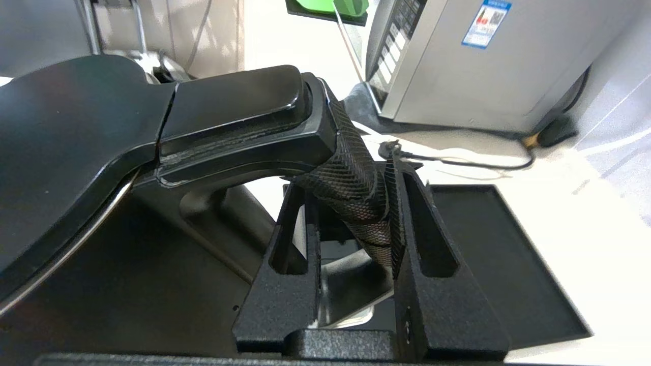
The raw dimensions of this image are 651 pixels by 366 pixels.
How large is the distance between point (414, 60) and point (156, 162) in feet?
1.58

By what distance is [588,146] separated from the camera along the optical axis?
576 mm

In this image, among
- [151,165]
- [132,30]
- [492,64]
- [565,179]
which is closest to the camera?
[151,165]

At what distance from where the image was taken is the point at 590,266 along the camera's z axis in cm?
49.6

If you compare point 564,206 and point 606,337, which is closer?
point 606,337

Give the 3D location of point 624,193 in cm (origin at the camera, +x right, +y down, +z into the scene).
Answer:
(49.7, 1.6, 53.9)

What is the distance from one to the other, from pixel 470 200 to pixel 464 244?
0.277 feet

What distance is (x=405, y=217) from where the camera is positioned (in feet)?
0.31

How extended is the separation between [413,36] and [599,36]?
29.8 centimetres

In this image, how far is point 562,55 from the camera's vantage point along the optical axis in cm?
51.2

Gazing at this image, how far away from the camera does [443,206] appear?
480 millimetres

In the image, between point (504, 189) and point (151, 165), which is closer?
point (151, 165)

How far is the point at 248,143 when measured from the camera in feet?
0.25

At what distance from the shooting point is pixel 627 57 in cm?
50.6

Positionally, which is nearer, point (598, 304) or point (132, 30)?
point (598, 304)

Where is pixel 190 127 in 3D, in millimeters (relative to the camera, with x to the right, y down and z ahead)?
(-32, -13, 76)

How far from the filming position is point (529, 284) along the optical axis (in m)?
0.43

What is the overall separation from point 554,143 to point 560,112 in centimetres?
5.8

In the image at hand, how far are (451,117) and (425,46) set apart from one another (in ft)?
0.53

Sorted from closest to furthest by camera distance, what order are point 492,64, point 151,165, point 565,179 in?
point 151,165, point 492,64, point 565,179

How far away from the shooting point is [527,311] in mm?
405

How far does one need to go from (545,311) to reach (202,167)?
18.96 inches

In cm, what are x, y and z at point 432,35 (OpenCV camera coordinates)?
(14.9, -21.1, 46.1)
